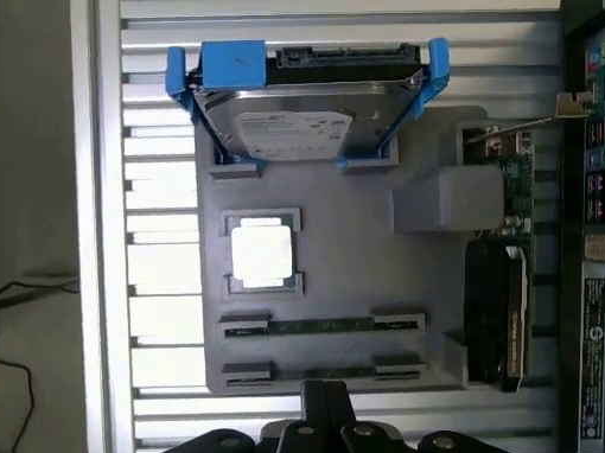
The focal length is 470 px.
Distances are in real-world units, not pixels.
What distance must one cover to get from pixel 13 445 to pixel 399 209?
1.351 metres

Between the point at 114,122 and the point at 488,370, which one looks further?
the point at 114,122

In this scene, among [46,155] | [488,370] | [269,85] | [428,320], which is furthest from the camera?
[46,155]

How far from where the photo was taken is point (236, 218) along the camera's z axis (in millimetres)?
335

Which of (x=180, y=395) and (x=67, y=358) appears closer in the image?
(x=180, y=395)

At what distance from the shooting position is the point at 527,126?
0.258 metres

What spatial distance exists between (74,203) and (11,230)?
182mm

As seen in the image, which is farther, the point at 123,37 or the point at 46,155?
the point at 46,155

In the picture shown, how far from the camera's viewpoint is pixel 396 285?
346 millimetres

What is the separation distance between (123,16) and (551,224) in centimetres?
35.8

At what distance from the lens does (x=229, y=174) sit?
32.1cm

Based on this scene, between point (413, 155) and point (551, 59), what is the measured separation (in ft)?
0.419

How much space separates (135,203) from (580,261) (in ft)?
1.087

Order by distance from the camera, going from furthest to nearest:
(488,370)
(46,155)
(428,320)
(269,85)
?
(46,155), (428,320), (488,370), (269,85)

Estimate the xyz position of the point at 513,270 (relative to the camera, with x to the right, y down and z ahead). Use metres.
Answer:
(0.124, 0.026, 0.276)

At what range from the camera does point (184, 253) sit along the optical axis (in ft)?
1.150

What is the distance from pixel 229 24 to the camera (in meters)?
0.357

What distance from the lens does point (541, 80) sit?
360 mm

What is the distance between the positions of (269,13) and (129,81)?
4.62 inches

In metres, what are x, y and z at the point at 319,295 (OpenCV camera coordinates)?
(0.013, 0.052, 0.344)

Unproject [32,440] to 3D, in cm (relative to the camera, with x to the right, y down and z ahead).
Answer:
(-72.5, 57.4, 119.1)

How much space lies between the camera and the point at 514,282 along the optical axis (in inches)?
10.84

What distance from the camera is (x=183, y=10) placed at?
35.7cm
